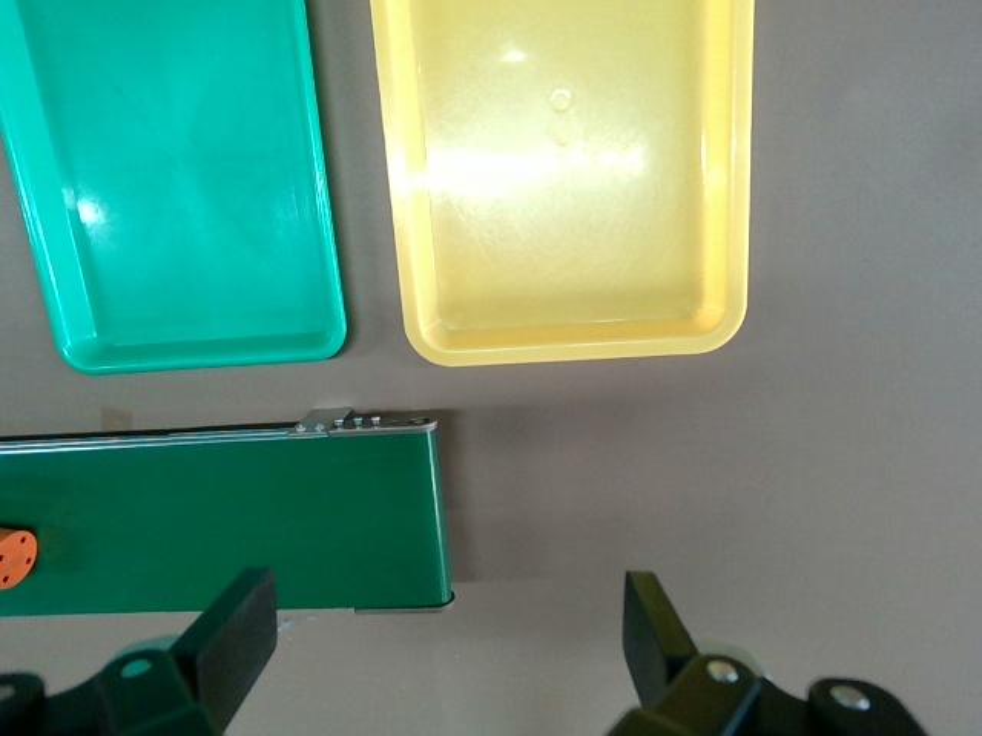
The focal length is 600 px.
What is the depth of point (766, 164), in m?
0.448
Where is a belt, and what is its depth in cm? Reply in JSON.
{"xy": [215, 523], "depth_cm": 47.6}
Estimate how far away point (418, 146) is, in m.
0.456
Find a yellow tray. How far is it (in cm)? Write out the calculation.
Location: (568, 167)
Edges: (390, 184), (749, 184)
Apparent size = 749 - 390 = 359 px
Physical size ≈ 26.4 cm
Depth = focal length * physical size / apparent size = 600 * 26.4 / 359 = 44.1 cm
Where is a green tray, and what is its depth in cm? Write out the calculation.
Location: (171, 184)
Edges: (16, 189), (324, 170)
Apparent size = sqrt((324 - 16)^2 + (189 - 170)^2) = 309 px
Physical size ≈ 25.1 cm
Depth = focal length * physical size / apparent size = 600 * 25.1 / 309 = 48.7 cm
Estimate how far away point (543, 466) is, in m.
0.518
